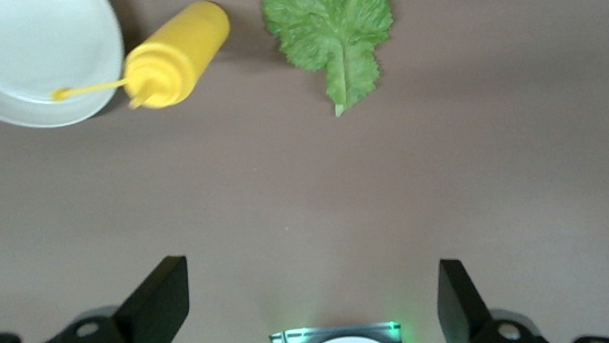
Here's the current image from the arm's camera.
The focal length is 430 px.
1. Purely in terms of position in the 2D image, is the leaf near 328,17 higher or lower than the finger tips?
In the 2D image, the leaf near 328,17 appears higher than the finger tips.
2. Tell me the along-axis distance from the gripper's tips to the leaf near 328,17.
That'd be 25.9cm.
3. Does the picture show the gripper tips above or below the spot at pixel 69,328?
In the picture, the gripper tips are above the spot at pixel 69,328.
